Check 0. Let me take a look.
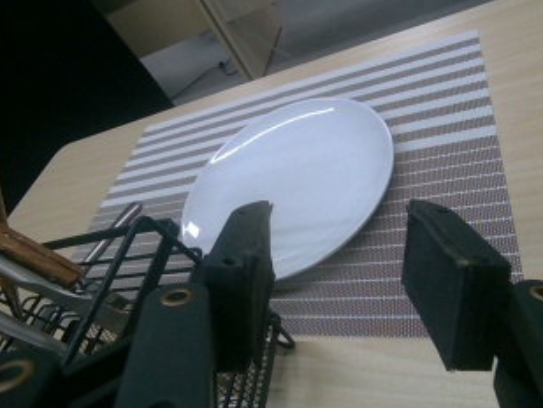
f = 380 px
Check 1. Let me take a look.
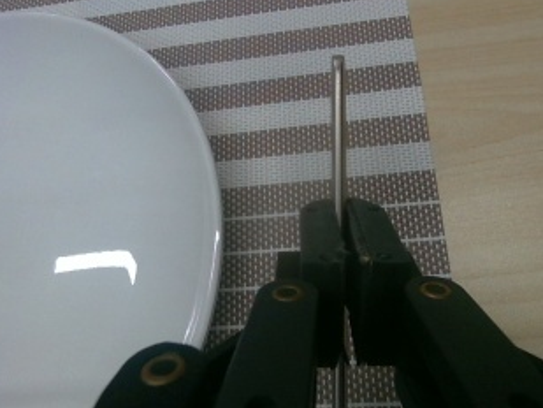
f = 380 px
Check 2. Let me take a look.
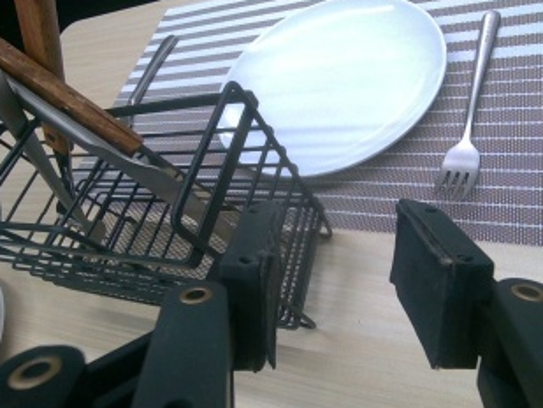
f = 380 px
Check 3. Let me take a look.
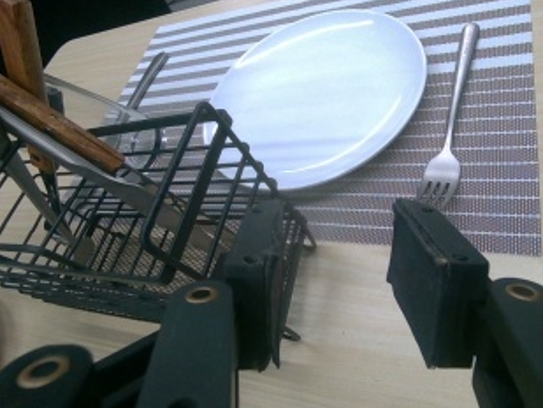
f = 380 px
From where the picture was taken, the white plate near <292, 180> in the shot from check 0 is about 0.342 m away.
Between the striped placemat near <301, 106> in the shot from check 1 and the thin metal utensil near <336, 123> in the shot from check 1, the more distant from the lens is the striped placemat.
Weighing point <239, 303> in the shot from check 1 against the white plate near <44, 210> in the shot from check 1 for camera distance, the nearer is point <239, 303> in the shot from check 1.
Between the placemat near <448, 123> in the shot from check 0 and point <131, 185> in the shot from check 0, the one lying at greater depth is point <131, 185> in the shot from check 0.
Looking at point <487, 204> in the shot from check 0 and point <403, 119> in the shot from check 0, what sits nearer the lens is point <487, 204> in the shot from check 0.
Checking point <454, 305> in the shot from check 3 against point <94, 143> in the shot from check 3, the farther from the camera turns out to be point <94, 143> in the shot from check 3.
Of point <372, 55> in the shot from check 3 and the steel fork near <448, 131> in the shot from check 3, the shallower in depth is the steel fork near <448, 131> in the shot from check 3.
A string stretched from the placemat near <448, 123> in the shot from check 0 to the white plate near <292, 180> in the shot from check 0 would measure 0.139 m.
